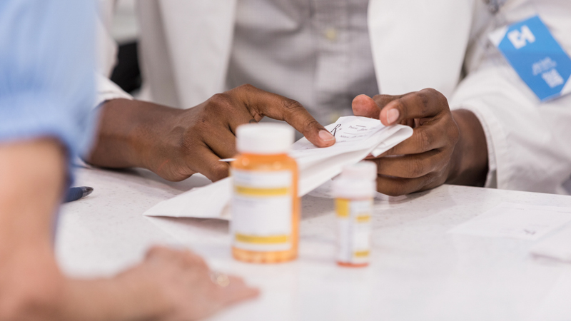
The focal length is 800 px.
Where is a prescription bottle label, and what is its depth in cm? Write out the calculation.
Pixel: (262, 210)
Opposite edges: (262, 171), (263, 251)
Size in the image = √((263 − 262)² + (251 − 171)²) = 80 px
True size ≈ 5.4 cm
Distance = focal length × true size ÷ size in the image = 800 × 5.4 ÷ 80 = 54.0 cm
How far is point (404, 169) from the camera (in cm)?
72.7
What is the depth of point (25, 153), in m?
0.43
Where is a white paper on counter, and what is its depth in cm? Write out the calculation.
Pixel: (308, 165)
Opposite edges: (145, 215), (409, 127)
Size in the image = √((409 − 145)² + (215 − 127)²) = 278 px
True size ≈ 23.1 cm
Distance = focal length × true size ÷ size in the image = 800 × 23.1 ÷ 278 = 66.5 cm
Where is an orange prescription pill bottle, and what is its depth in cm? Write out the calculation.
Pixel: (265, 195)
Opposite edges: (263, 123), (265, 262)
Size in the image = √((265 − 263)² + (262 − 123)²) = 139 px
True size ≈ 9.4 cm
Distance = focal length × true size ÷ size in the image = 800 × 9.4 ÷ 139 = 54.1 cm
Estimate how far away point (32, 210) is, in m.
0.44
